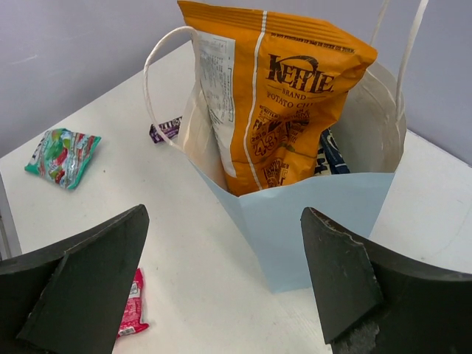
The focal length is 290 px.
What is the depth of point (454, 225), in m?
0.42
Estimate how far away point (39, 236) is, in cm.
56.2
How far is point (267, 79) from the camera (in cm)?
23.3
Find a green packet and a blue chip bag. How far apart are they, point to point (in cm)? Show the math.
Green packet: pixel (63, 153), depth ≈ 62.0 cm
Blue chip bag: pixel (330, 153), depth ≈ 31.3 cm
Difference in the image plane ≈ 47.9 cm
Depth difference = 62.0 − 31.3 = 30.7 cm
Total distance = √(difference in the image plane² + depth difference²) = √(47.9² + 30.7²) = 56.9 cm
